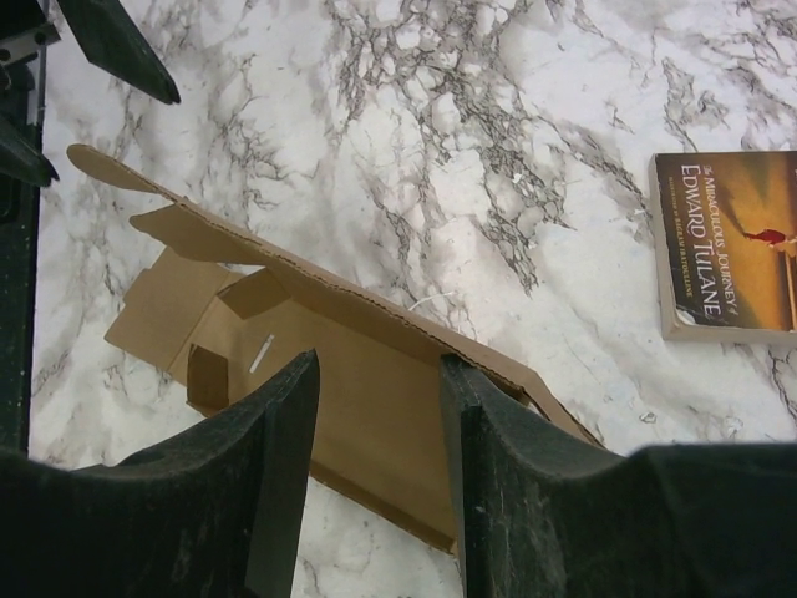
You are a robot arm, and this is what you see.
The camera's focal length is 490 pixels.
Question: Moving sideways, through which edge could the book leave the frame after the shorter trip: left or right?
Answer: right

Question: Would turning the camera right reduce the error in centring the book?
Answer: yes

